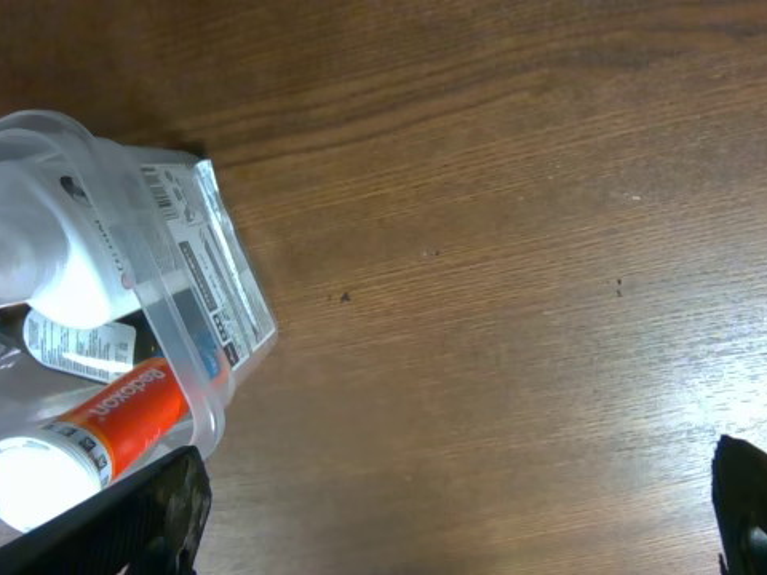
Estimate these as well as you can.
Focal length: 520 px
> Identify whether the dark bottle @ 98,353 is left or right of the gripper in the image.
From what I can see, left.
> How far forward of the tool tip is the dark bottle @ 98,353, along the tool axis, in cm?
I'd say 14.4 cm.
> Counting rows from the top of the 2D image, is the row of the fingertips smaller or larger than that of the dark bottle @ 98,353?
The row number is larger for the fingertips.
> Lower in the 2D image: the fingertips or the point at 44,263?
The fingertips are lower in the 2D image.
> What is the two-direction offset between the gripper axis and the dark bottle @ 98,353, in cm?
It's 16.9 cm to the left and 6.5 cm down.
